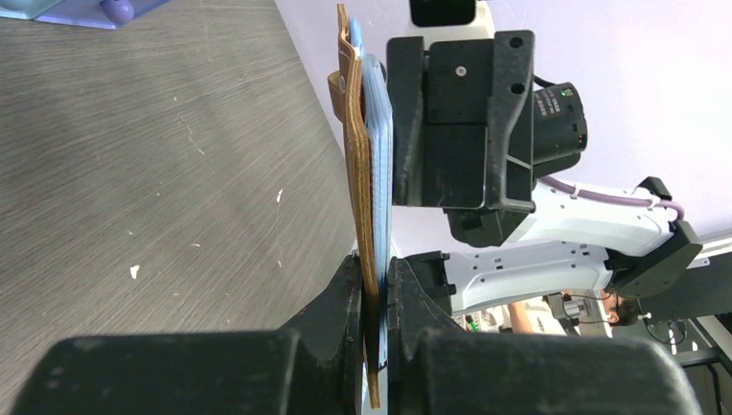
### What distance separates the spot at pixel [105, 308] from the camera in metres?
Around 0.260 m

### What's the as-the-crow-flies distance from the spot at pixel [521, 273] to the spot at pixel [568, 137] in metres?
Around 0.233 m

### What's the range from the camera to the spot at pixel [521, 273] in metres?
Around 0.492 m

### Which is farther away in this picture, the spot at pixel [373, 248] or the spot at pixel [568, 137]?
The spot at pixel [568, 137]

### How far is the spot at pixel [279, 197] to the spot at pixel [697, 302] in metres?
Around 0.916 m

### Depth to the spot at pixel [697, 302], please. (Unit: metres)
Around 0.852 m

